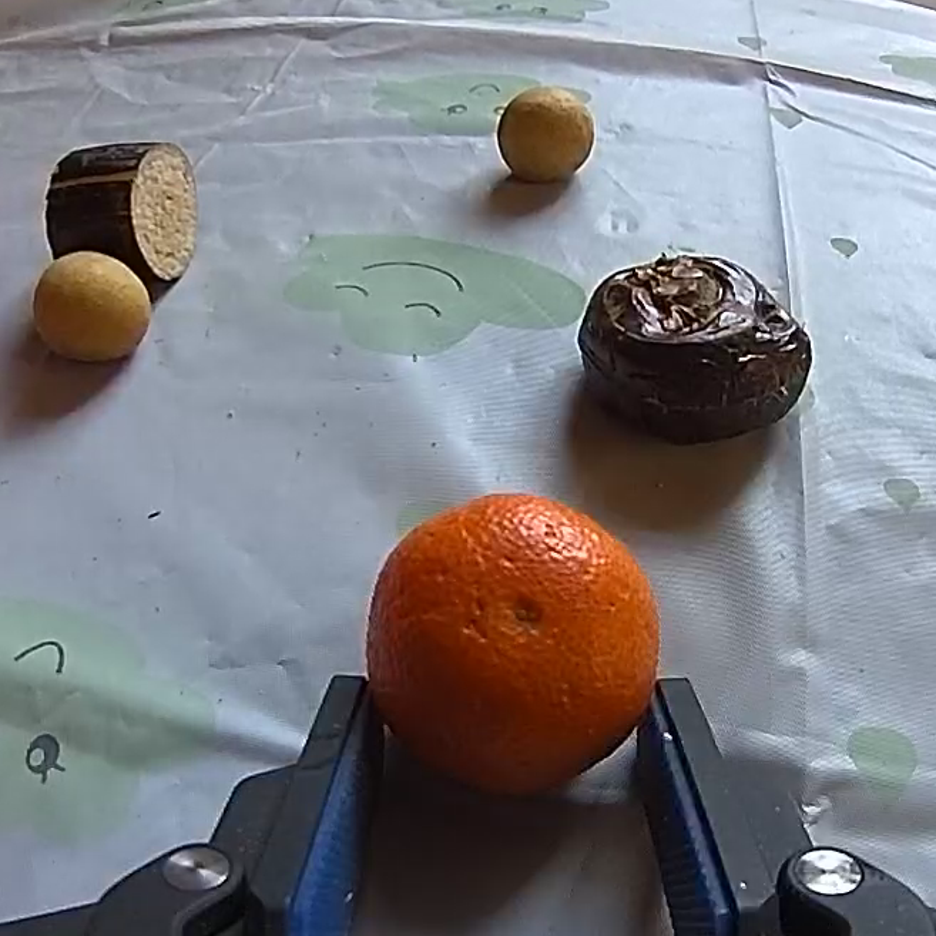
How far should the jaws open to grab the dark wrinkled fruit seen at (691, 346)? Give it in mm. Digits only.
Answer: 41
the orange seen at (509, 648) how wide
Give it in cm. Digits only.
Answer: 3.7
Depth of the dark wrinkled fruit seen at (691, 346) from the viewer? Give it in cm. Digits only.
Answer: 14.8
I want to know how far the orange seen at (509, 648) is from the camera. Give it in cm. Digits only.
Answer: 10.1
